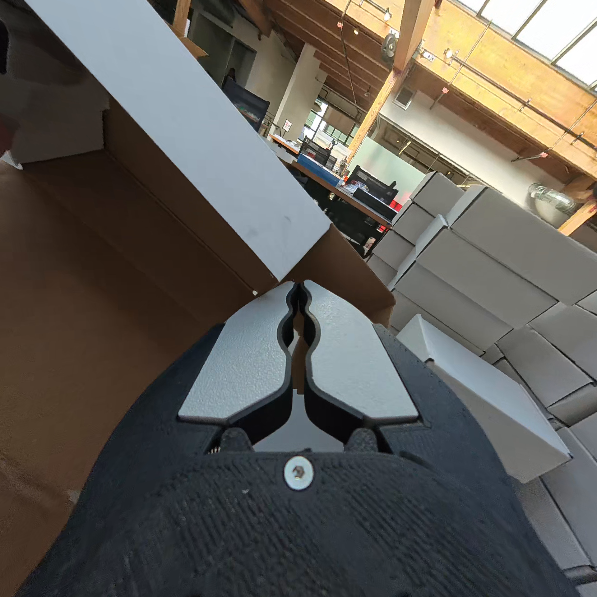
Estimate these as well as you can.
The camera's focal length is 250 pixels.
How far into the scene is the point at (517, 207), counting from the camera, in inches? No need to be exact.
10
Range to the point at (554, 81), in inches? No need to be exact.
180
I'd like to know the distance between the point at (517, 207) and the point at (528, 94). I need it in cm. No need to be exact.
712
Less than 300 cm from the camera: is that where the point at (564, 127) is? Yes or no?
no
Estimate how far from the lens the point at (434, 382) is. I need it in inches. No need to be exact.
3
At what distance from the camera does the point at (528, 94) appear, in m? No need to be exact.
4.72
